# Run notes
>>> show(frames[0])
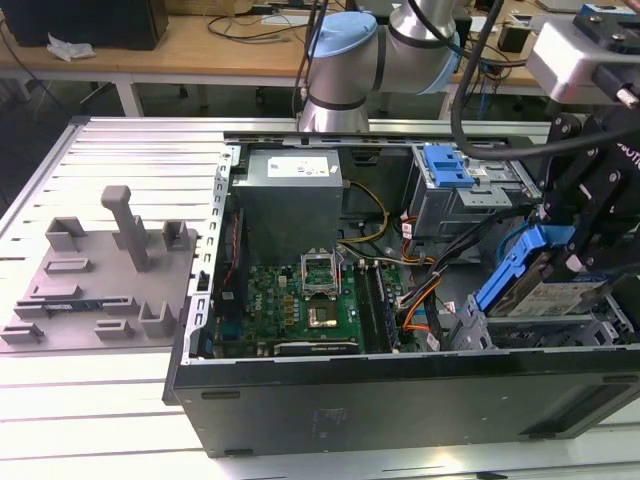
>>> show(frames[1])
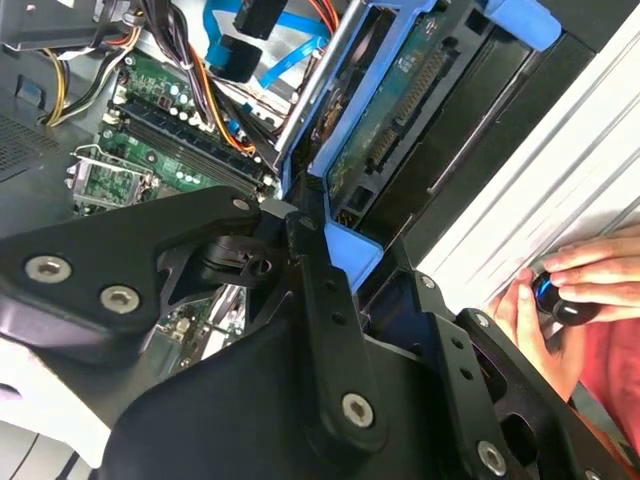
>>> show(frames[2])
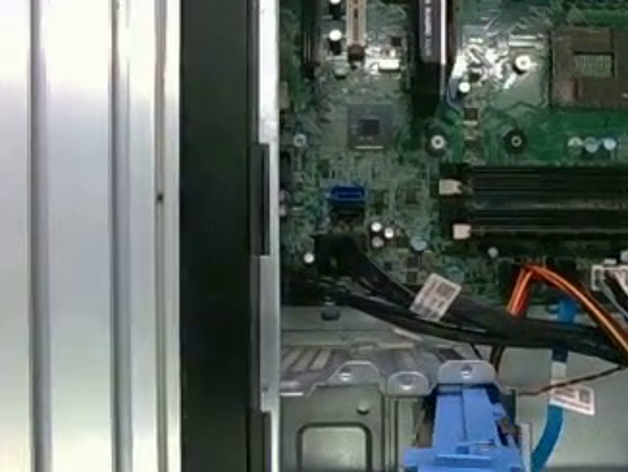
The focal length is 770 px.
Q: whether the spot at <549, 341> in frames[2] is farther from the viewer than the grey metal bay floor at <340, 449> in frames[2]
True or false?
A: false
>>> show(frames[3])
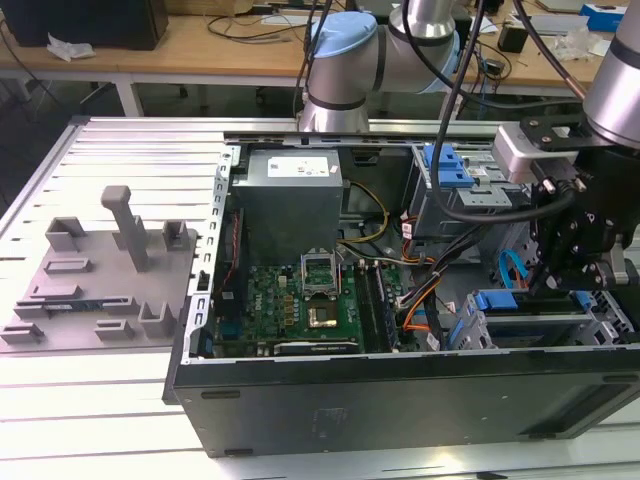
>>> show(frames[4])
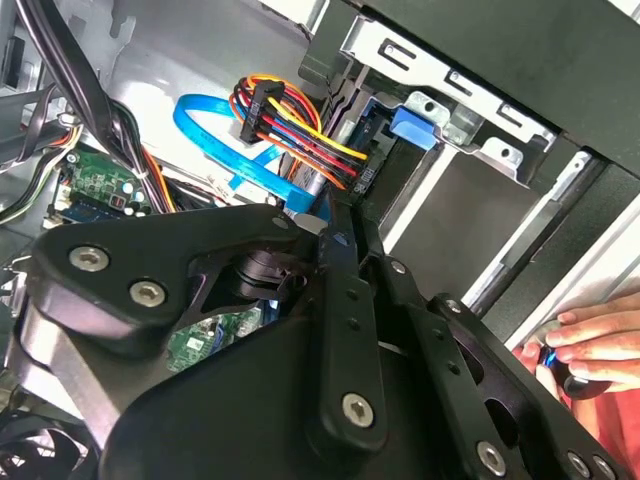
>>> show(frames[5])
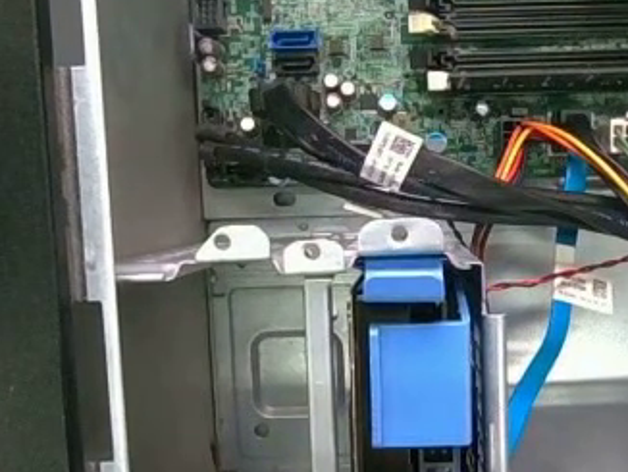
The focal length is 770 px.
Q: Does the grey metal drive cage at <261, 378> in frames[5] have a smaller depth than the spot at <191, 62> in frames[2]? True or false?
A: false
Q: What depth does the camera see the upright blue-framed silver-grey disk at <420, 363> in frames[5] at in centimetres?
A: around 15.6 cm
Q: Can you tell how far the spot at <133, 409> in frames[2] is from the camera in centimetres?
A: around 39.1 cm
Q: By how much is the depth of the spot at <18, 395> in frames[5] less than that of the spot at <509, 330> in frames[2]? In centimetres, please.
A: 14.9 cm
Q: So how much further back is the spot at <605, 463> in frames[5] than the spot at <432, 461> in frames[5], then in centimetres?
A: around 14.7 cm
